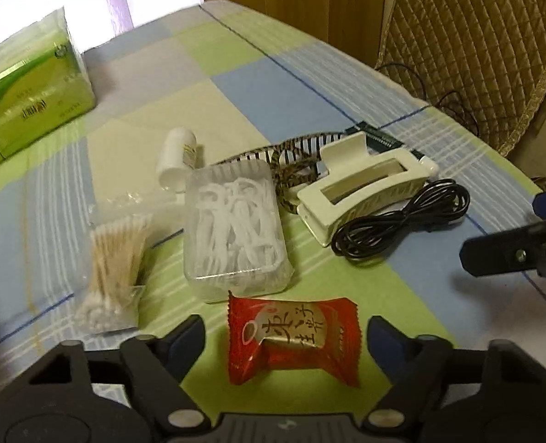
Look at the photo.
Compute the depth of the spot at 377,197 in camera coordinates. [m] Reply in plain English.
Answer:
The z-distance from the camera to the spot at 377,197 is 0.200m.
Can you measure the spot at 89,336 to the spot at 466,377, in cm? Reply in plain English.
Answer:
The vector from the spot at 89,336 to the spot at 466,377 has a length of 20.4cm.
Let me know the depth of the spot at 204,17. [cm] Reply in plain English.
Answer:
The spot at 204,17 appears at a camera distance of 47.1cm.
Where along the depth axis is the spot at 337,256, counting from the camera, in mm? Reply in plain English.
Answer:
The spot at 337,256 lies at roughly 204mm from the camera.
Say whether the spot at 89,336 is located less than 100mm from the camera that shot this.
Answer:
no
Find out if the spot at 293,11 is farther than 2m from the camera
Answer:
no
